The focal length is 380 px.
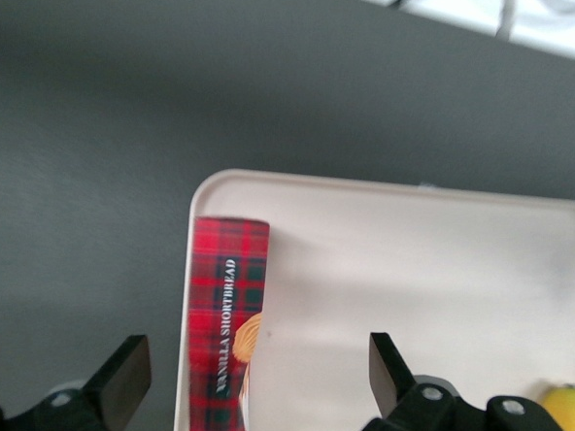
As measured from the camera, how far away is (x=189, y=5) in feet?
0.99

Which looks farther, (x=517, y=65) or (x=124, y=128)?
(x=517, y=65)

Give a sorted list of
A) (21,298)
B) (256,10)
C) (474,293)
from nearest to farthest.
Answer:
(21,298), (256,10), (474,293)

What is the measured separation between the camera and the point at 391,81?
13.05 inches

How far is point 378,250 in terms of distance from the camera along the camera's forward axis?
1.060ft

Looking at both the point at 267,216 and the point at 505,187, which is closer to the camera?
the point at 267,216

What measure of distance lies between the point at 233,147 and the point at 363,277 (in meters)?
0.15

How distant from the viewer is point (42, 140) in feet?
0.92

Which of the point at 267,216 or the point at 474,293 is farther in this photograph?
the point at 474,293

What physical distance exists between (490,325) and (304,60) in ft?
0.94

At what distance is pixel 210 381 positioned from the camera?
193 mm

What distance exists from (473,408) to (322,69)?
0.922ft

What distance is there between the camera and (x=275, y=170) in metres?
0.31

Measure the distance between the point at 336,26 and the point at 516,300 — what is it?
29.5 centimetres

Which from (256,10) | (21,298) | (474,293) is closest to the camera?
(21,298)

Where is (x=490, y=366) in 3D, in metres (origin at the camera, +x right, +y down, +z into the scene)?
(0.184, 0.136, 0.339)

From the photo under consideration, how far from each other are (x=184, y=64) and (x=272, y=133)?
0.09 m

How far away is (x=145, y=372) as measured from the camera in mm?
144

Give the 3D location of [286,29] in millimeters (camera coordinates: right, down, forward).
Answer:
(-1, -157, 316)

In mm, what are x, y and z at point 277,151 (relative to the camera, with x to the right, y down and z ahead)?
(-8, -53, 311)

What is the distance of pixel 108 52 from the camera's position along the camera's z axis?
29.0 centimetres

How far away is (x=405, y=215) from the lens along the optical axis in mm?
328

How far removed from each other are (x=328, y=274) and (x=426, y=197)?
0.11 meters
